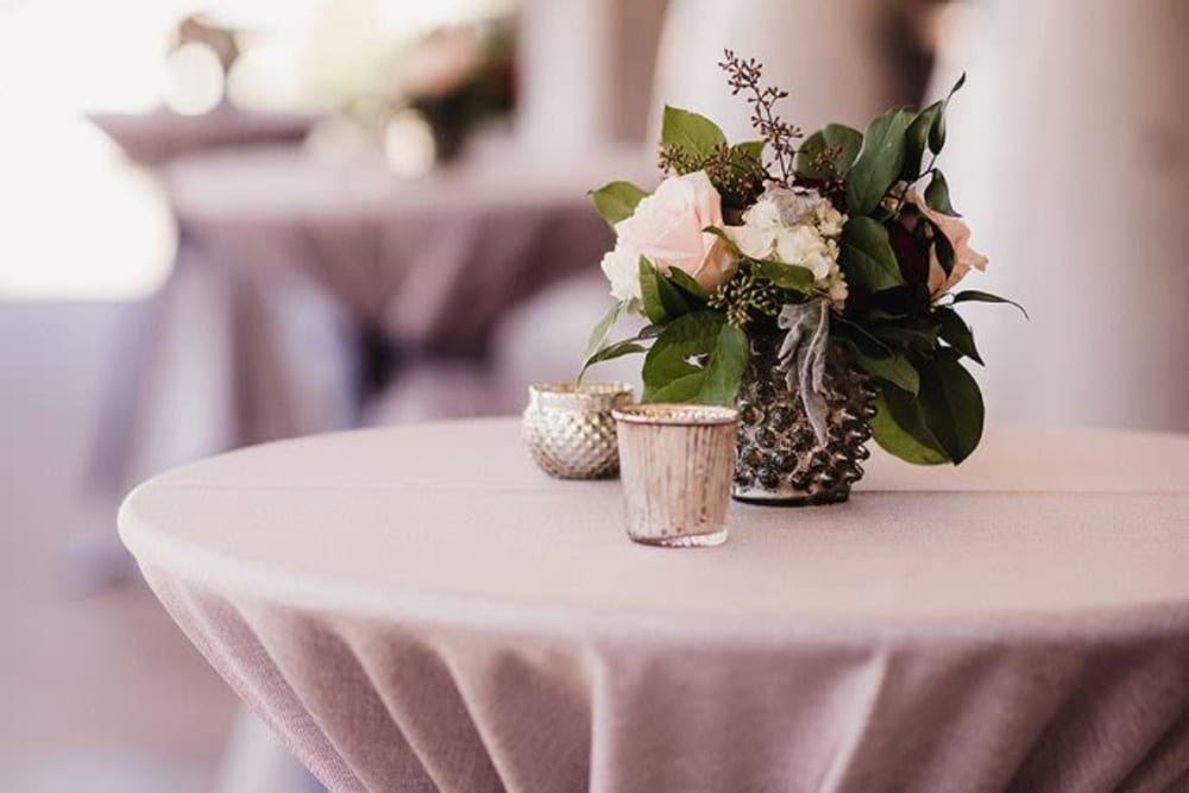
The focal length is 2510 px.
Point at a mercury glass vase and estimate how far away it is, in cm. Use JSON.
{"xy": [792, 434], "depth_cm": 146.2}
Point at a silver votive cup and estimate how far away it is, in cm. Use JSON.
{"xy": [677, 472], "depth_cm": 134.4}
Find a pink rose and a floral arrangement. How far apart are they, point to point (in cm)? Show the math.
Pink rose: pixel (675, 233), depth: about 142.2 cm
Floral arrangement: pixel (800, 265), depth: about 140.0 cm
Gap in the image plane: about 7.1 cm
Depth gap = 142.2 - 140.0 = 2.2 cm
Straight-line distance = sqrt(gap in the image plane^2 + depth gap^2) = sqrt(7.1^2 + 2.2^2) = 7.4 cm
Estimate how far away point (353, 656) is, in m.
1.302
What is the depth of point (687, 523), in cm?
135.2
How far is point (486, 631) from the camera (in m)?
1.240
